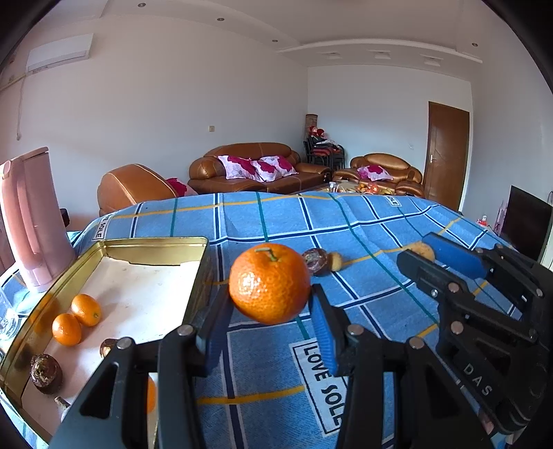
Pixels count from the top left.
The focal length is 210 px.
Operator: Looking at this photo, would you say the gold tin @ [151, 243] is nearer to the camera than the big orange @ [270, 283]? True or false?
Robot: False.
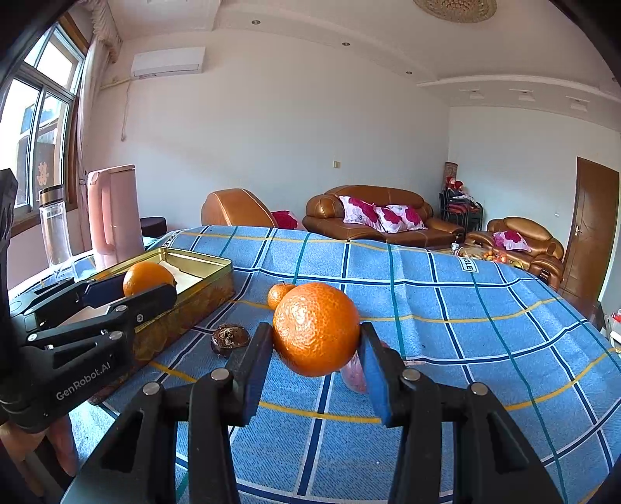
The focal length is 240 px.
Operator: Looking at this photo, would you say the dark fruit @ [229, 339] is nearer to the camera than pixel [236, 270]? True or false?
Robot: True.
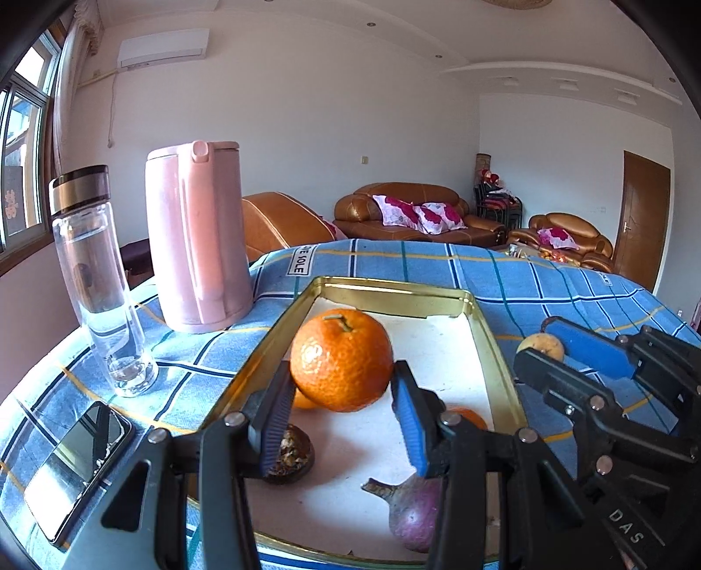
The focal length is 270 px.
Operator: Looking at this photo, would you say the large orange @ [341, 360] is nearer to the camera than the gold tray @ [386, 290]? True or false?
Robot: True.
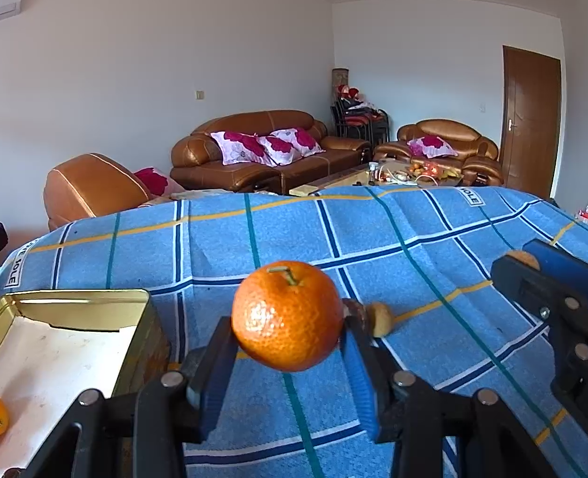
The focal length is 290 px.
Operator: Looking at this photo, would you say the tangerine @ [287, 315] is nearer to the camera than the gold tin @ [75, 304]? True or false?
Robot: True.
